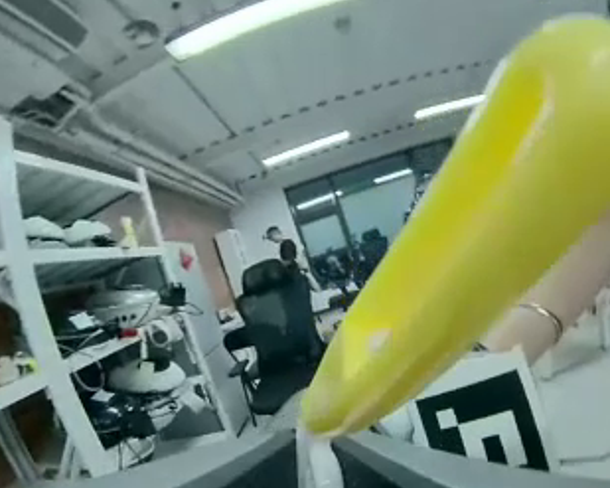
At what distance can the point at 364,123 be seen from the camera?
15.565 feet

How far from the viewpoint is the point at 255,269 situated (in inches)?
80.78

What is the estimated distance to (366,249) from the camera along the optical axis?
5.109 m

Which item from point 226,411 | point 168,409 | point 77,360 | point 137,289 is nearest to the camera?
point 77,360

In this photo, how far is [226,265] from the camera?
4516mm

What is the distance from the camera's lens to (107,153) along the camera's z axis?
2272 mm

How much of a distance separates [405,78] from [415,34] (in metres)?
0.877

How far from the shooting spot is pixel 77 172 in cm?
129.7

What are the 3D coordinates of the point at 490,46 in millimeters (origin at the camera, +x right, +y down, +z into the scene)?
(2318, -2577, 3159)

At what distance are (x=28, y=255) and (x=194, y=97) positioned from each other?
8.023 feet

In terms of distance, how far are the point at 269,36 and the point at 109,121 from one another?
148.3 cm

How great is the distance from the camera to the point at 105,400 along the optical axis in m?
1.095

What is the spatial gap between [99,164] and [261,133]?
84.42 inches

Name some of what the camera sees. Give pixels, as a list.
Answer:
- yellow brush (508, 206)

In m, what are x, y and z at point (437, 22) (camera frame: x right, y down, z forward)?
(1.325, -2.295, 2.609)

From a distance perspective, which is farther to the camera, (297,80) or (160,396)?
(297,80)

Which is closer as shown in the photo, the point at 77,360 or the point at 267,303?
the point at 77,360

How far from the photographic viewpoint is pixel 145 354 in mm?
1307
